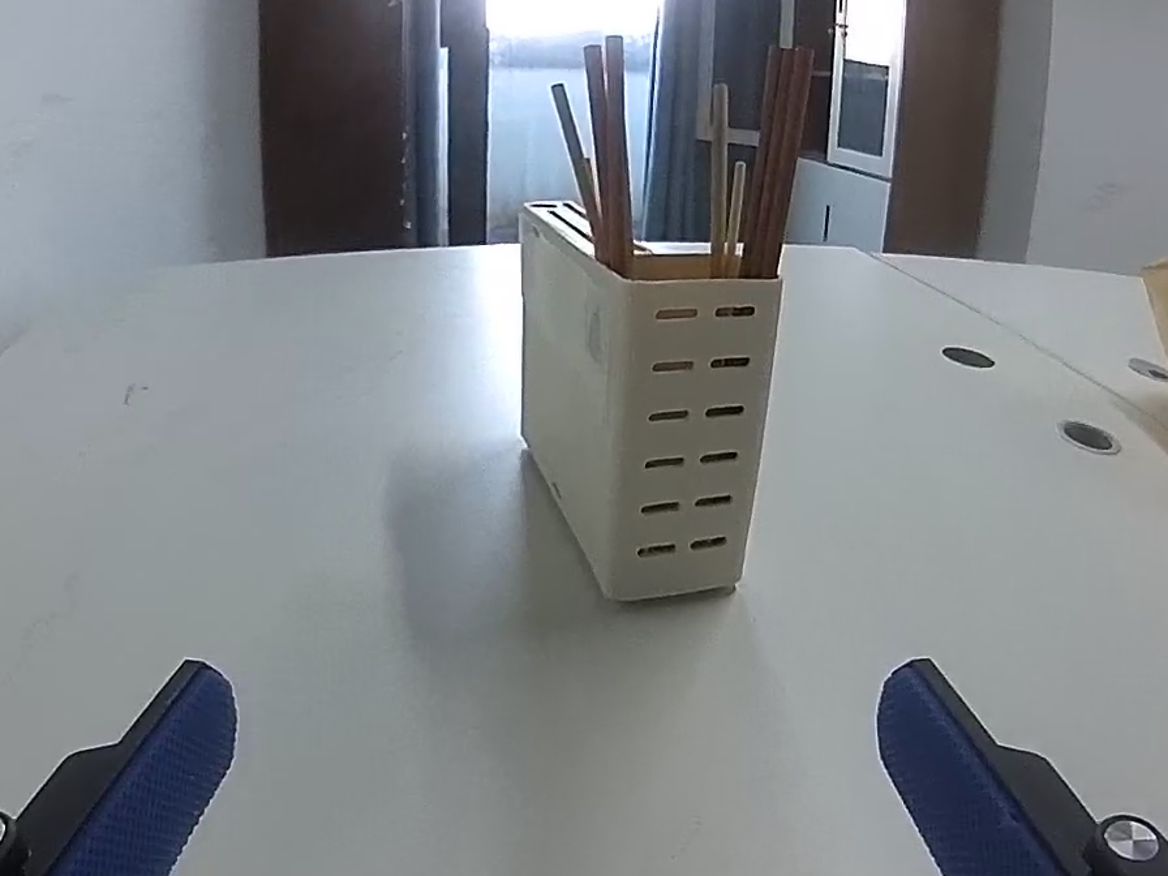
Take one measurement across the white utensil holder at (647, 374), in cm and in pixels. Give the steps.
Real size ≈ 16.7 cm
Edges: (650, 252), (650, 597)
Apparent size = 597 - 252 = 345 px
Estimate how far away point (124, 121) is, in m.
1.16
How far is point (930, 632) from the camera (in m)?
0.37
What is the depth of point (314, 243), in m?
2.37
